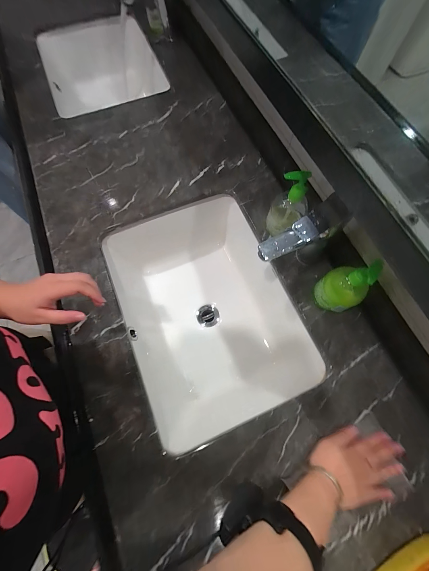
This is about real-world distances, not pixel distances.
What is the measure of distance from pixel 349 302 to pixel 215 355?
337mm

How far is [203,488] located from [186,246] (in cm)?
51.8

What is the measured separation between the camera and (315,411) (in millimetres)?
407

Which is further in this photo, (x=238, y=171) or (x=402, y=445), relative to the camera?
(x=238, y=171)

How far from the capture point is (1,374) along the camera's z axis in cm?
24.0

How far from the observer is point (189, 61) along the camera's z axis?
0.714 meters

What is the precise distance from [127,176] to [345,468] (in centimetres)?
70.4

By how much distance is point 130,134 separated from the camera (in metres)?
0.614

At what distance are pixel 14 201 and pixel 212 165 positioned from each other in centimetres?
69.5

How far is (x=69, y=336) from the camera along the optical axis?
0.451 meters

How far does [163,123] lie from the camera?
0.671 m

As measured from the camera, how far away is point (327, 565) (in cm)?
34.3

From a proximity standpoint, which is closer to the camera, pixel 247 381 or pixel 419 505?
pixel 419 505

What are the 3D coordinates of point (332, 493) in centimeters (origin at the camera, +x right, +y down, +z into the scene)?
(16.0, 28.1, 32.1)

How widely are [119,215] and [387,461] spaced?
0.673m

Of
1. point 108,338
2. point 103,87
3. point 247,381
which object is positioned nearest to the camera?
point 108,338

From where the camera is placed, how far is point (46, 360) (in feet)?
1.595

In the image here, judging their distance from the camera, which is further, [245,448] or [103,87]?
[103,87]

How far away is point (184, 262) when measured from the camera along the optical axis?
679 millimetres

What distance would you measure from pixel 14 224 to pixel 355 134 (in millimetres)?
1829

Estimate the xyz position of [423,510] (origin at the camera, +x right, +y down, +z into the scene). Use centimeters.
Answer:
(32.1, 34.5, 36.4)

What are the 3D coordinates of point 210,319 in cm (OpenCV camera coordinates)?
(-1.2, 9.2, 64.8)

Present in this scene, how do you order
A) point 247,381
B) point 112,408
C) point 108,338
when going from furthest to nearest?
point 247,381 > point 108,338 > point 112,408
